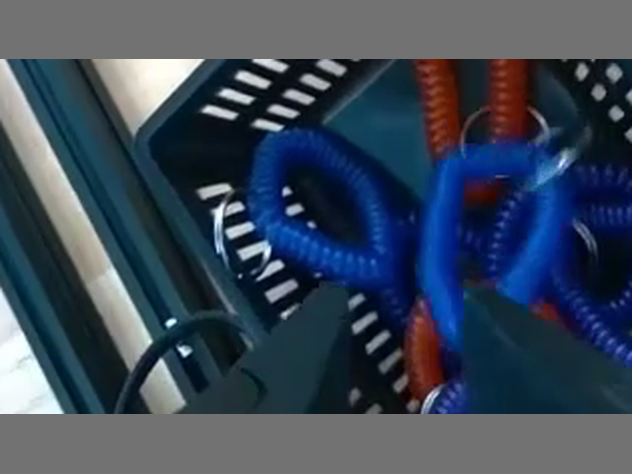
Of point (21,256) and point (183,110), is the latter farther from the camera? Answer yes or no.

No

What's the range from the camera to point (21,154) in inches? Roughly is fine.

Point (21,154) appears at a camera distance of 11 inches.

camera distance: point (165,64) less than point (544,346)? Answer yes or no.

No

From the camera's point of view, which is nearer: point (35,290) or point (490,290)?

Of point (35,290) and point (490,290), the shallower in depth is point (490,290).

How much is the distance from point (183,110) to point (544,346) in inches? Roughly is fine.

Point (183,110) and point (544,346) sit about 5 inches from each other.

